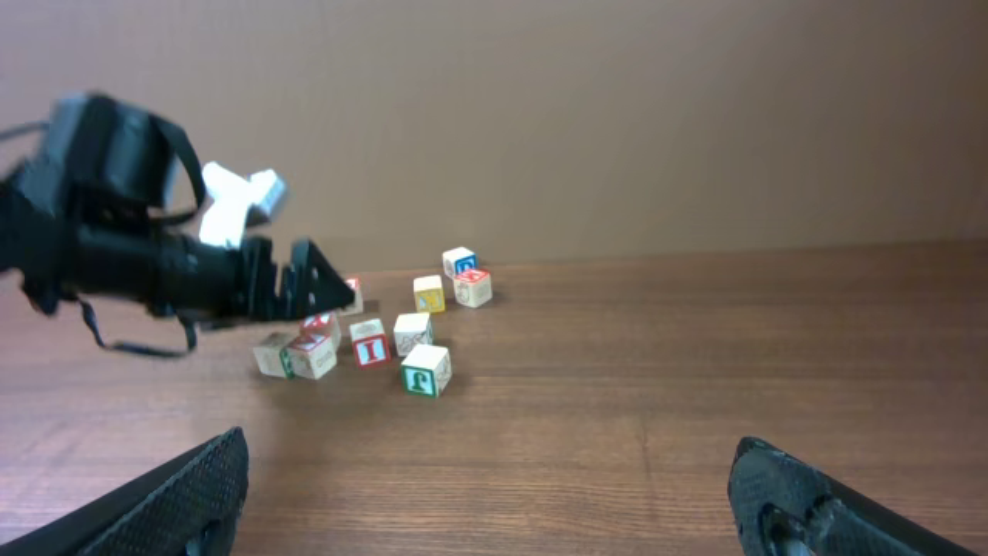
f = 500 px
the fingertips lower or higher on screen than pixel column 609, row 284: lower
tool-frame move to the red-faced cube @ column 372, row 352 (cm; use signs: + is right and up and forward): (-11, -18, 32)
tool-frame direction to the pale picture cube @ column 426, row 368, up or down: down
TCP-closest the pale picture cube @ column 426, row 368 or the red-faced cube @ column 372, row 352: pale picture cube
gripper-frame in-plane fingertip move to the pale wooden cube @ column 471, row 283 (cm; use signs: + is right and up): (-2, -16)
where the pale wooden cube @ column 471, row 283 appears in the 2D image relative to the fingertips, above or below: above
